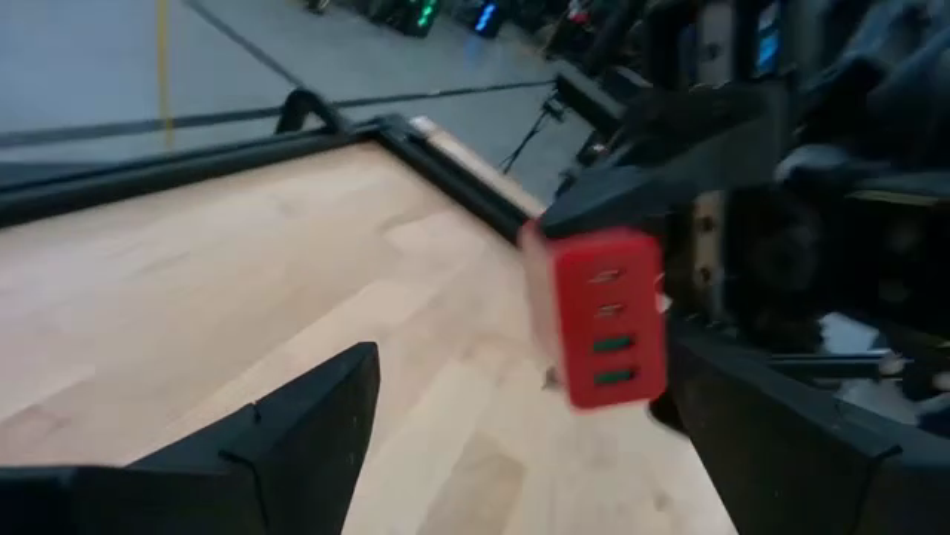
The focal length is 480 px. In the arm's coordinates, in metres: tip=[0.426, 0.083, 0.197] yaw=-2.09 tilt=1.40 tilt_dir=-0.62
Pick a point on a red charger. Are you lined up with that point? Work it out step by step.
Red charger: pixel (595, 269)
Going straight down, the gripper lands: below the image
Offset right in the image: about 0.011 m
Offset up in the image: about 0.020 m
Image right, in the arm's axes = (cos(yaw), sin(yaw)) = (cos(-2.09), sin(-2.09)) = (-0.496, -0.868)
Image up, in the arm's axes = (-sin(yaw), cos(yaw)) = (0.868, -0.496)
Move = offset right * image right + offset up * image up = 0.011 * (-0.496, -0.868) + 0.020 * (0.868, -0.496) = (0.012, -0.019) m
New position = tip + move = (0.426, 0.083) + (0.012, -0.019) = (0.438, 0.064) m
Length of the move = sqrt(0.012^2 + (-0.019)^2) = 0.022 m
Lined up (within 0.02 m)? 0.022 >= 0.02, so no
